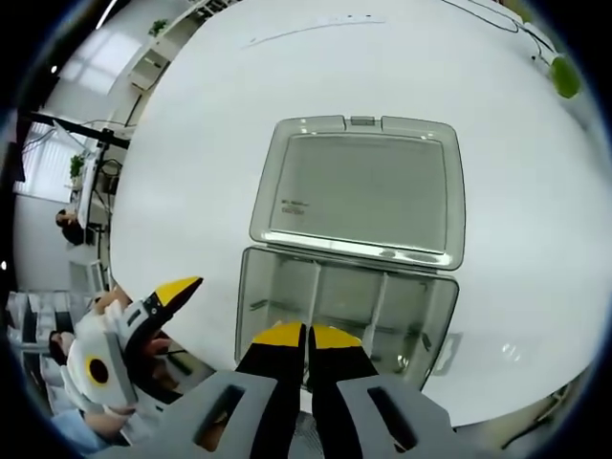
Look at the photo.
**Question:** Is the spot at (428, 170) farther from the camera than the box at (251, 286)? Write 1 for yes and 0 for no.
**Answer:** 0

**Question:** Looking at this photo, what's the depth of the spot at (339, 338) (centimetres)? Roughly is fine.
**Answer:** 9 centimetres

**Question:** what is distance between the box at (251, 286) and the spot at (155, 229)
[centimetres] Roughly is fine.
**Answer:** 26 centimetres

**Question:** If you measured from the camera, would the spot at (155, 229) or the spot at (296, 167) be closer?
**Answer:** the spot at (296, 167)

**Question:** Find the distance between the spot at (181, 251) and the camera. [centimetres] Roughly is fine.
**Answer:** 25 centimetres

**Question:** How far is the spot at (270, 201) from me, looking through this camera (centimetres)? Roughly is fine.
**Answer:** 17 centimetres

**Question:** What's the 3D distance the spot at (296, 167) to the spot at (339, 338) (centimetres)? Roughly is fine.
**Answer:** 14 centimetres

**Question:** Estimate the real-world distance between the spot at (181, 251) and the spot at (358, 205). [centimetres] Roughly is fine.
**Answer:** 25 centimetres

